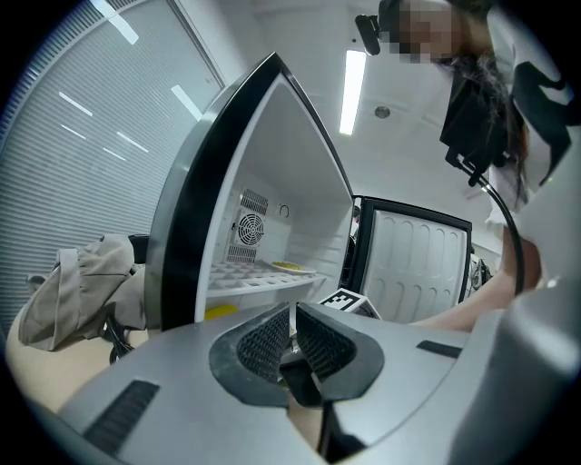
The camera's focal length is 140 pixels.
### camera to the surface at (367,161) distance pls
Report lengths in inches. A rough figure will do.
Roughly 102 inches from the viewpoint.

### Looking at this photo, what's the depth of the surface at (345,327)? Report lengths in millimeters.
Approximately 64 millimeters.

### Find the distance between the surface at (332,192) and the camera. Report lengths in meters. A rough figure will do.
Approximately 0.35 meters.

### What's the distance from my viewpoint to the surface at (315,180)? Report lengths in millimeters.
The surface at (315,180) sits about 306 millimeters away.

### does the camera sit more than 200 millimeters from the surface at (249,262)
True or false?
true

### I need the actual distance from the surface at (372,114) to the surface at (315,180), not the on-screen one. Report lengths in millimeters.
The distance is about 2981 millimeters.

